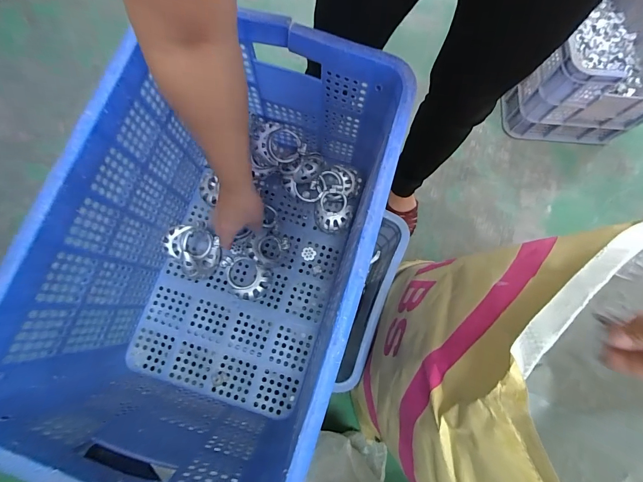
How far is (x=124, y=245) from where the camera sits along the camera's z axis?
1.557ft

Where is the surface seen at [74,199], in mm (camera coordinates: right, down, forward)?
(-284, -47, 362)

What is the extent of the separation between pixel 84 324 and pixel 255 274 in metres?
0.27

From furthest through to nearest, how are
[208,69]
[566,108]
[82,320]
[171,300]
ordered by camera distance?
[566,108] → [171,300] → [82,320] → [208,69]

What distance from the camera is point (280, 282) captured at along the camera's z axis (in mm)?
603

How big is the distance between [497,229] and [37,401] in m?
1.05

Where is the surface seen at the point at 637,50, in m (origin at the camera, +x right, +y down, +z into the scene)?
(0.938, -0.566, 0.936)

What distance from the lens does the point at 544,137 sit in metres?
1.00

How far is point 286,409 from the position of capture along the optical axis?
546 mm

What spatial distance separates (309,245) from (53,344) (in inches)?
15.78

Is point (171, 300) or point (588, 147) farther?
point (588, 147)

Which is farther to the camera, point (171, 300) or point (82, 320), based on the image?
point (171, 300)

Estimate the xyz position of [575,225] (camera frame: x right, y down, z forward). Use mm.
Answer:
(747, -47, 928)

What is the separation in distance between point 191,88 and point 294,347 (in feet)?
1.45

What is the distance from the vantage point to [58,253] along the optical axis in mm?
364

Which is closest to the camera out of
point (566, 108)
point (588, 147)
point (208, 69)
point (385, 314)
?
point (208, 69)

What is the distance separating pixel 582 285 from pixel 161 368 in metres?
0.61

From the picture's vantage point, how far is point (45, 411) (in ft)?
1.19

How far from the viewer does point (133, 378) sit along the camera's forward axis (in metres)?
0.53

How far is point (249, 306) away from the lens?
0.59 meters

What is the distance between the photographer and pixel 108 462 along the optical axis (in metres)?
0.32

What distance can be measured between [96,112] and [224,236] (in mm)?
218

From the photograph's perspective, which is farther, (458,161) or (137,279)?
(458,161)
